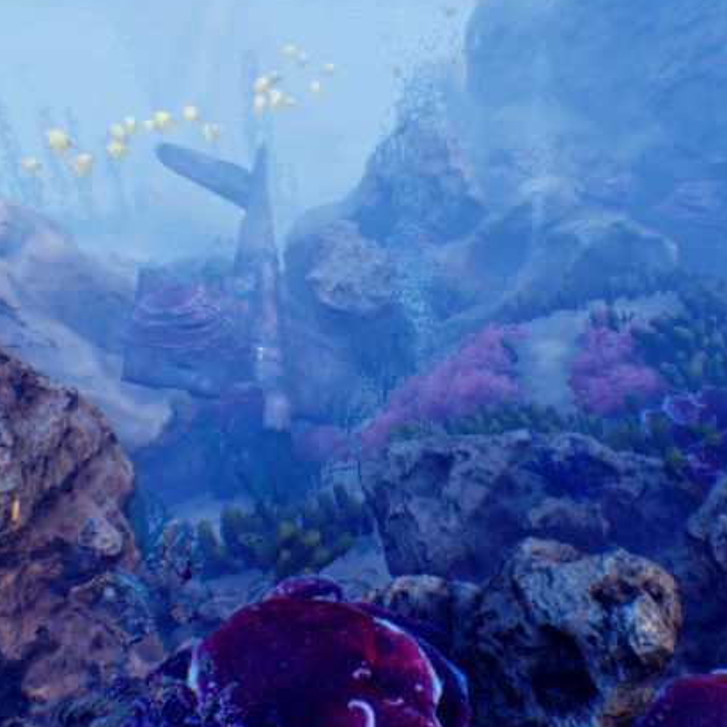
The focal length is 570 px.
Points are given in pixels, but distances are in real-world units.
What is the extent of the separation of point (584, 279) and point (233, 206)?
24.9 meters

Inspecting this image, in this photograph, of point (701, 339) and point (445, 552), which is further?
point (701, 339)

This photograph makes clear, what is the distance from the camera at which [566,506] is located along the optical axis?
15.8 ft

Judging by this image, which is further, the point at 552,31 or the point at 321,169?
the point at 321,169

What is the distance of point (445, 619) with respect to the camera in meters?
3.39

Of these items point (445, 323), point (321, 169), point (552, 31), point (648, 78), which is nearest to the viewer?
point (445, 323)

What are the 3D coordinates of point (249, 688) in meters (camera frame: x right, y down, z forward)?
(-0.42, 1.22, 2.20)

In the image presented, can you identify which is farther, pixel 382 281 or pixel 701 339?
pixel 382 281

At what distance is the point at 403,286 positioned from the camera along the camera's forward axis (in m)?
13.9

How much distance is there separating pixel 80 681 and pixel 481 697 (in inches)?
115

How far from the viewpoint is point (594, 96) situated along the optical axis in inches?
605

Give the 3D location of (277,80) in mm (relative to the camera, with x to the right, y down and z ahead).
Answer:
(-3065, -10279, 20464)

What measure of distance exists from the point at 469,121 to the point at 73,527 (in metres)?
20.9

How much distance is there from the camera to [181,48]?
132ft

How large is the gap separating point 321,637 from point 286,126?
48.3m

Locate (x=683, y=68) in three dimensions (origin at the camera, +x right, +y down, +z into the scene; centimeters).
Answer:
(770, -709, 1305)

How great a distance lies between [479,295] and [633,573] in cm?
1138

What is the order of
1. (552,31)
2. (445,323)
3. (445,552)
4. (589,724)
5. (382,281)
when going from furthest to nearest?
(552,31)
(445,323)
(382,281)
(445,552)
(589,724)

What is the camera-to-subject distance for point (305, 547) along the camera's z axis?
5.48 metres

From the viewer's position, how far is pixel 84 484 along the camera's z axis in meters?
4.28

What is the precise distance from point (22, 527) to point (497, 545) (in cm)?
361

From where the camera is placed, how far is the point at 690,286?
31.1ft

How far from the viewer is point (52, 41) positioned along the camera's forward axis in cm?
6882
